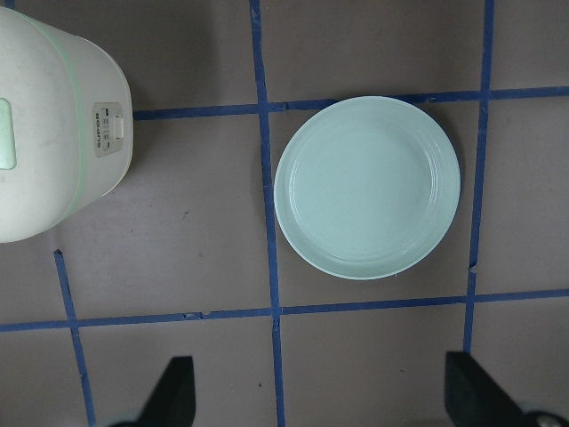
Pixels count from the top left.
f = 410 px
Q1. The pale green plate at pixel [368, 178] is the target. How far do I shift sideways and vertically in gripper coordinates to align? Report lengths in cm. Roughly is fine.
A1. It's 8 cm to the right and 7 cm up in the gripper's frame.

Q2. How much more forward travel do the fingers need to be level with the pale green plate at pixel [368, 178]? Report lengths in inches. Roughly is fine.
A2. 12 in from the fingertips.

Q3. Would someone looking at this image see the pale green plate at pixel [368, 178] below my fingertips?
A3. No.

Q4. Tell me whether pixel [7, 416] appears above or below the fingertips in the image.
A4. In the image, pixel [7, 416] is below the fingertips.

